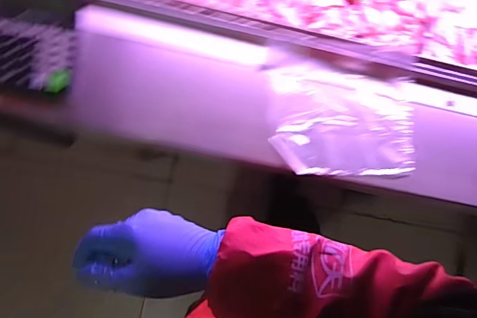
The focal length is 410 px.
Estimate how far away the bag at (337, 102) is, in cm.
65.6
